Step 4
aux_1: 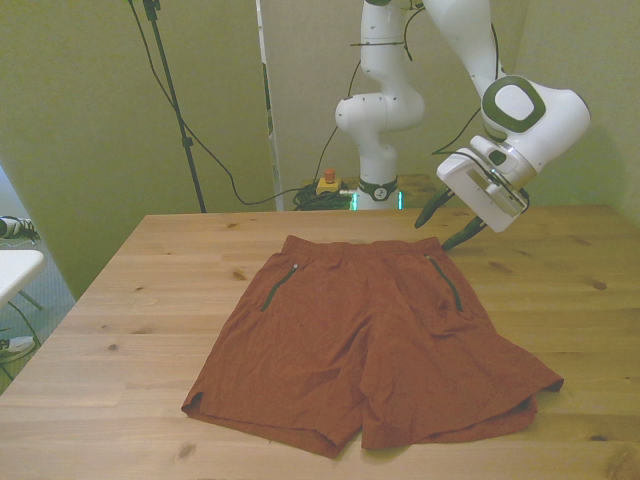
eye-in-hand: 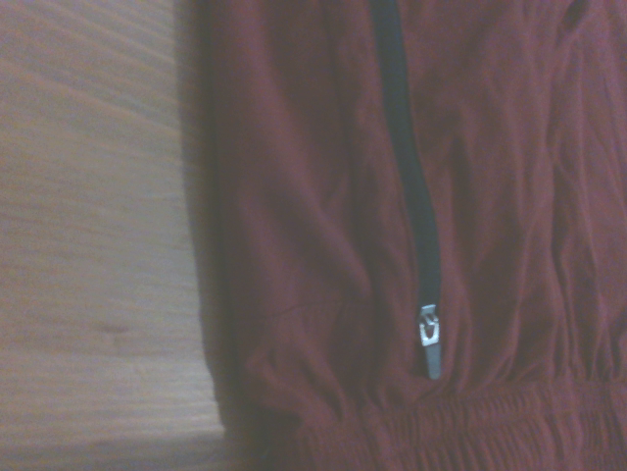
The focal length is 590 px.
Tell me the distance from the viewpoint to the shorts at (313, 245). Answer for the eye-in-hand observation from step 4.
15.7 centimetres
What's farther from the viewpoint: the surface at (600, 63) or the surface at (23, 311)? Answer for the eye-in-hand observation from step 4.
the surface at (600, 63)
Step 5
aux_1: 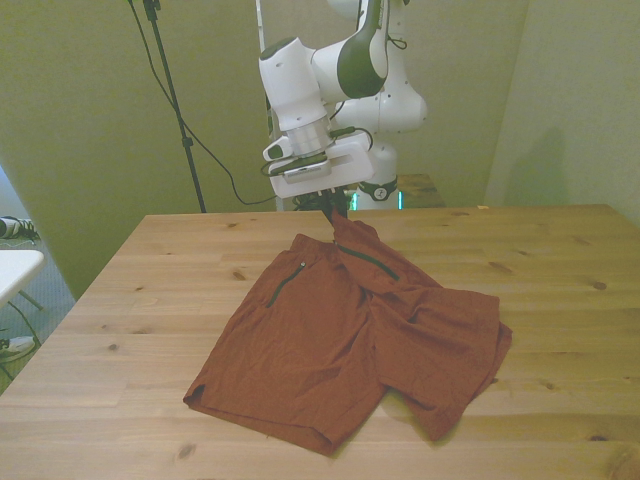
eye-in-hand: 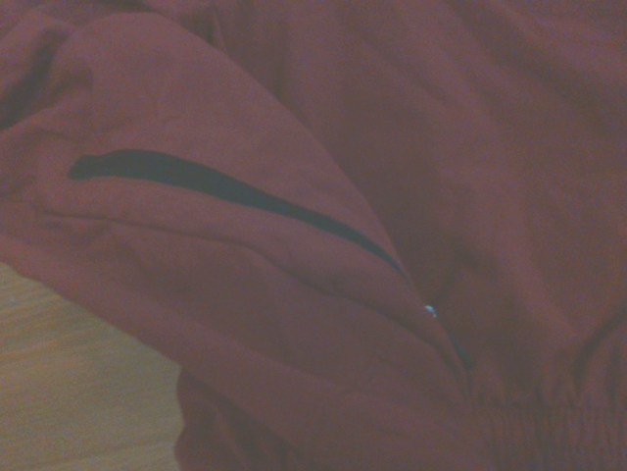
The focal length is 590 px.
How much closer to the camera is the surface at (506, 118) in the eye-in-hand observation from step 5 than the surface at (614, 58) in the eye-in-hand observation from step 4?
13.5 centimetres
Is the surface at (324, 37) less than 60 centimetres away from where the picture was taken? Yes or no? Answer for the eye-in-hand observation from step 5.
yes
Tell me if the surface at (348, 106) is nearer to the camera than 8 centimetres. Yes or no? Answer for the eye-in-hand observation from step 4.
no
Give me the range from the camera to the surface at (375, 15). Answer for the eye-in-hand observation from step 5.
23.1 centimetres
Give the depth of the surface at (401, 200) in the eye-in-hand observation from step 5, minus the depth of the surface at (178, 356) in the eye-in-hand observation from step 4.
8.6 centimetres
